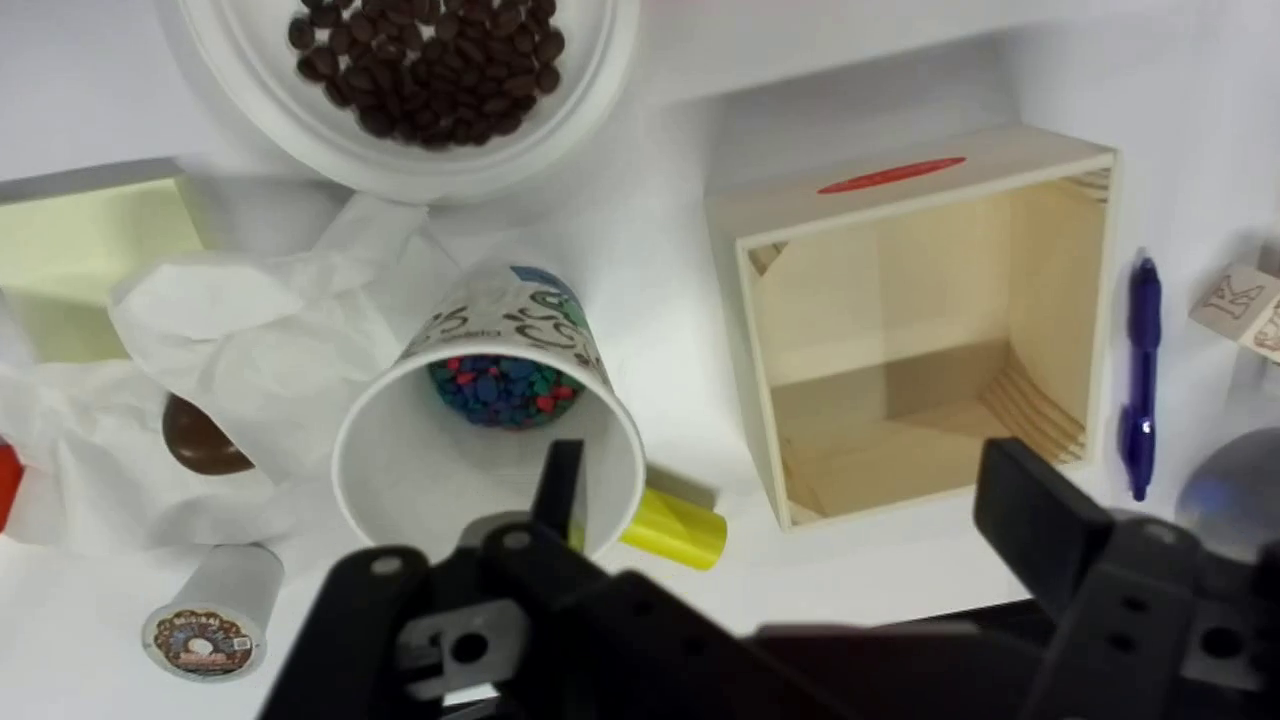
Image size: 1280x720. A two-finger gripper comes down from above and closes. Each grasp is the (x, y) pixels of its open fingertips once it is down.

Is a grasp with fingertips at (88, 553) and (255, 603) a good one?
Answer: No

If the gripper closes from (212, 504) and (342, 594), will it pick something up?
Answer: No

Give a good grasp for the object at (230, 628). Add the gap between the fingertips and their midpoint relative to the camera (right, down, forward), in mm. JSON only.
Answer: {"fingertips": [[148, 568], [305, 619]], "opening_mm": 71, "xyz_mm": [-193, 106, 341]}

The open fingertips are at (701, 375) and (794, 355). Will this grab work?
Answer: Yes

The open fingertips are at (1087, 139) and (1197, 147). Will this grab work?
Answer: No

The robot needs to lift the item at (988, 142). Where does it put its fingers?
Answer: [[715, 372], [779, 357]]

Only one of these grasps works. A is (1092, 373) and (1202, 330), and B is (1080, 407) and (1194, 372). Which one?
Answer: B

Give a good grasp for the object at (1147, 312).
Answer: [[1103, 393], [1174, 372]]

